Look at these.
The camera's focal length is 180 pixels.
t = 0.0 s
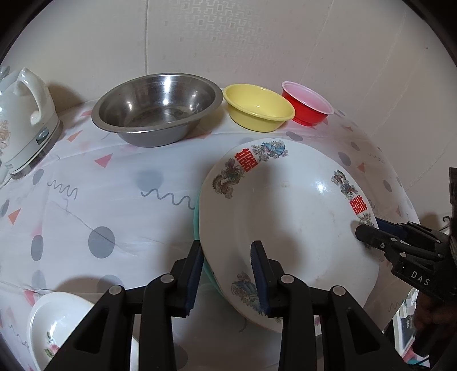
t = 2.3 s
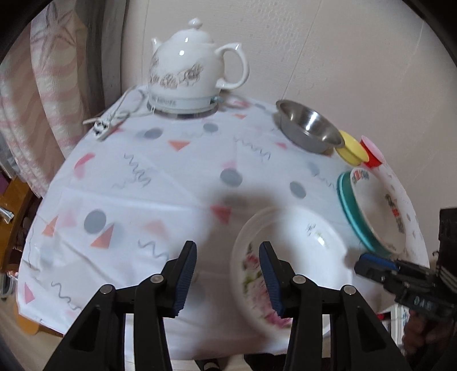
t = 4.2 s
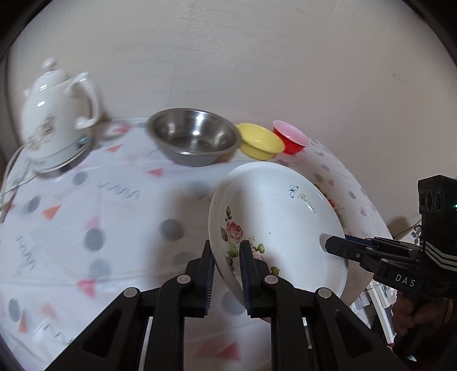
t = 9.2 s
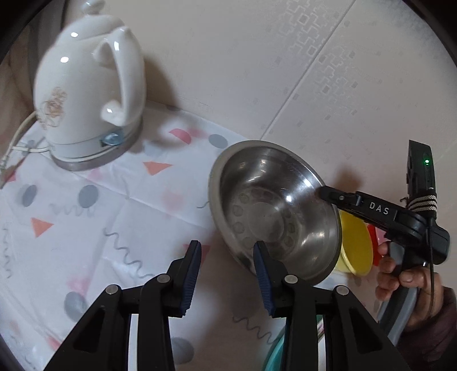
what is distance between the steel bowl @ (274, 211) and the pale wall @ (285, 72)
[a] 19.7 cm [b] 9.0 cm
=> [a]
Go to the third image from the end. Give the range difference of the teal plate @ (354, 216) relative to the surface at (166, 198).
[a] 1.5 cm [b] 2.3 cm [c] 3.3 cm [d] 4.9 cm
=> [c]
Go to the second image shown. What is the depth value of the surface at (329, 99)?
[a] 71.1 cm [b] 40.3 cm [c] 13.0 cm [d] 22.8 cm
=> [b]
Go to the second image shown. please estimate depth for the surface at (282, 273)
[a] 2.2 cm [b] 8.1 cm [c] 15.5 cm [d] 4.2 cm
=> [b]
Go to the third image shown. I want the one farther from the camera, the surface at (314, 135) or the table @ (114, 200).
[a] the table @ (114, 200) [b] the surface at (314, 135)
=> [b]
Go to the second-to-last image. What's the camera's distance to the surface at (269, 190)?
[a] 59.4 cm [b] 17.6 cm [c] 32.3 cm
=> [b]
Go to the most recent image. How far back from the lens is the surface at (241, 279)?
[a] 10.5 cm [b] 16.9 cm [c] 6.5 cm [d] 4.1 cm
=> [b]
